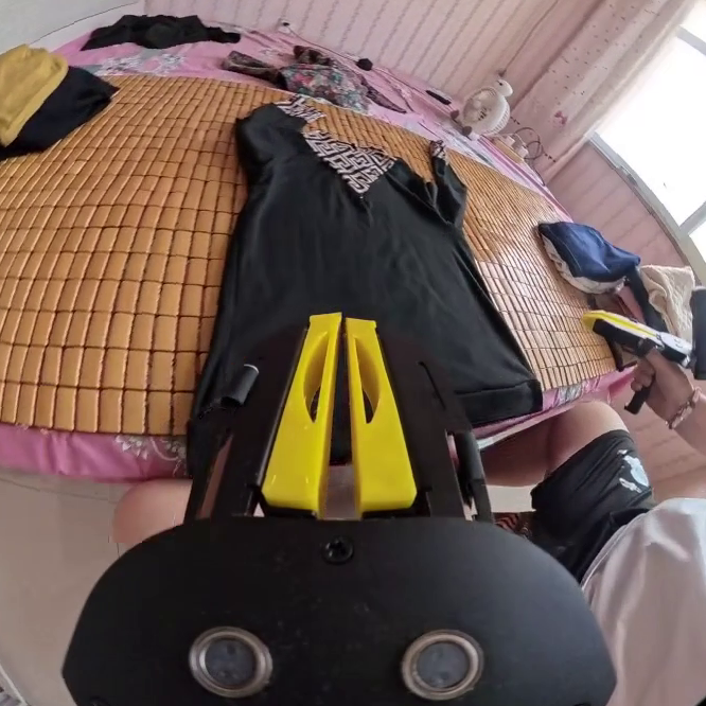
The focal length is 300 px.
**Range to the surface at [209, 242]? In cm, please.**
31 centimetres

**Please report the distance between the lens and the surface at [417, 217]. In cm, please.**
50 centimetres

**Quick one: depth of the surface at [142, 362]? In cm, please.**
23 centimetres

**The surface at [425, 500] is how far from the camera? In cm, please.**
6 centimetres

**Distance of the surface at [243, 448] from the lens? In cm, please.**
7 centimetres

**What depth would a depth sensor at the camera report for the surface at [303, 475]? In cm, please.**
7 centimetres

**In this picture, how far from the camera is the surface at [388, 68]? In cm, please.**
121 centimetres

